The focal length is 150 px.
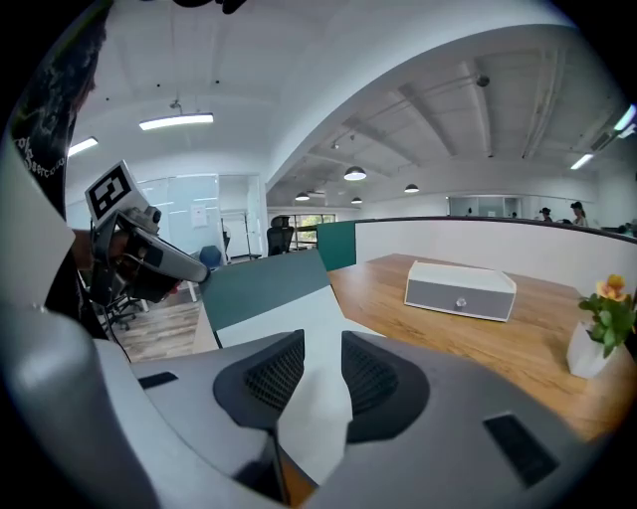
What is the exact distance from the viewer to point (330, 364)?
7.24 inches

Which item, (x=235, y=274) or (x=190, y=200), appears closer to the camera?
(x=235, y=274)

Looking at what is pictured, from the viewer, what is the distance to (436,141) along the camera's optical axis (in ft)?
10.131

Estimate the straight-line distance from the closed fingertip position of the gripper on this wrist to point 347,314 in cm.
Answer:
23.5

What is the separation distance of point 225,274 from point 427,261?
32.71 inches

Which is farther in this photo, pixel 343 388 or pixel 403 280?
pixel 403 280

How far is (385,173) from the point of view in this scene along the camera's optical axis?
16.318 feet

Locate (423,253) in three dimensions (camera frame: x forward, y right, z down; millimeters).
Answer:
(774, 584, -30)

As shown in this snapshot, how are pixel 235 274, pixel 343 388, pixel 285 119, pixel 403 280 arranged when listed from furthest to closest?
pixel 285 119
pixel 403 280
pixel 235 274
pixel 343 388

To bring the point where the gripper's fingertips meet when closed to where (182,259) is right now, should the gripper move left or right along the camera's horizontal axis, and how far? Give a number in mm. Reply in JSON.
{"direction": "left", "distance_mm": 146}

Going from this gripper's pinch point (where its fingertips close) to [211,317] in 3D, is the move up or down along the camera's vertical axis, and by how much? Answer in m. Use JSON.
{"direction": "down", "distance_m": 0.020}

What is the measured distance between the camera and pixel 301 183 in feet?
16.887

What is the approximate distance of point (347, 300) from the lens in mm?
383

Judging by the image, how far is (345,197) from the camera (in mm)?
5818

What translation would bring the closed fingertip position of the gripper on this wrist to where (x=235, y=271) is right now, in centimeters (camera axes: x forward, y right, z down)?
(8.1, -11.0, -3.4)

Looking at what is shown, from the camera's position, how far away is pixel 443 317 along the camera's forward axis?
0.857 feet

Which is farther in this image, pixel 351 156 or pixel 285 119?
pixel 351 156

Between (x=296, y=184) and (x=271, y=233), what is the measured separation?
3855 millimetres

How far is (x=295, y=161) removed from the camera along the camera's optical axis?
2.315m

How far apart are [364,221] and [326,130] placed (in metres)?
1.368

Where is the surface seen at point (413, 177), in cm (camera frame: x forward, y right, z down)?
(478.1, 345.1, -305.9)

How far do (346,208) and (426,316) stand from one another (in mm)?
6241

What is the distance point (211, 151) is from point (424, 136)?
539.9cm

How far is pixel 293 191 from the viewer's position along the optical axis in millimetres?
5122

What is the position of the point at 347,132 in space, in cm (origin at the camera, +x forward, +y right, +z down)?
(308.5, 64.0, -313.1)

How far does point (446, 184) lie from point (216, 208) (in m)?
6.763

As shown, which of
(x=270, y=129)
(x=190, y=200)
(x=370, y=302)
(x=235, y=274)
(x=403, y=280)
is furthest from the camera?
(x=270, y=129)
